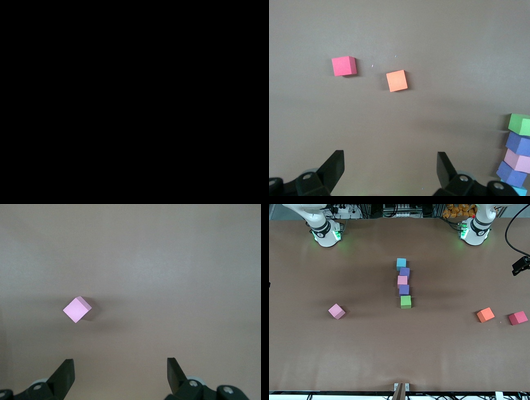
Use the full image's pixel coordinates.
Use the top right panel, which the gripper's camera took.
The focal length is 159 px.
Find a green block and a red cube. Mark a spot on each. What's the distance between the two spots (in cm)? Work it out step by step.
Green block: pixel (520, 123), depth ~ 53.9 cm
Red cube: pixel (344, 65), depth ~ 51.8 cm
Gap in the image plane ~ 62.6 cm
Depth gap = 53.9 - 51.8 = 2.1 cm
Straight-line distance = sqrt(gap in the image plane**2 + depth gap**2) = sqrt(62.6**2 + 2.1**2) = 62.6 cm
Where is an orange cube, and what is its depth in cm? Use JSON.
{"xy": [397, 80], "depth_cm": 52.0}
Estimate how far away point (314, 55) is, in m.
0.574
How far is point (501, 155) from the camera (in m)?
0.617
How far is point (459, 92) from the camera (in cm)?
58.1
